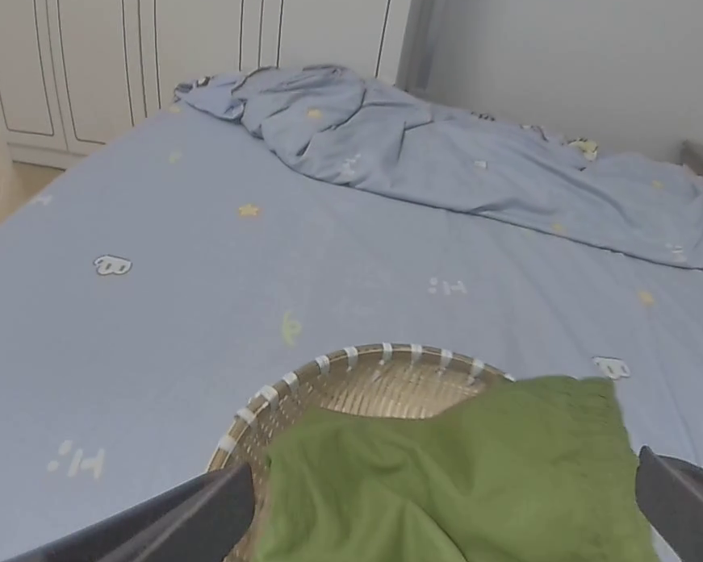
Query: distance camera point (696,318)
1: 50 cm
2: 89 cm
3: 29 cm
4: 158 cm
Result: 1
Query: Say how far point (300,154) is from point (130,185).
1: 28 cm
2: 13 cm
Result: 1
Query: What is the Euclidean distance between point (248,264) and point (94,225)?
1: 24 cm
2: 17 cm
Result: 1
